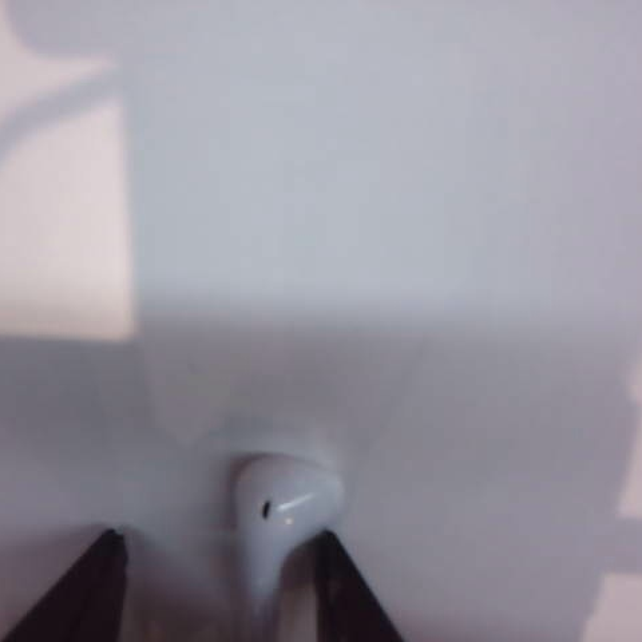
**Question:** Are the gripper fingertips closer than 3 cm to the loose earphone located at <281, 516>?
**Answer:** yes

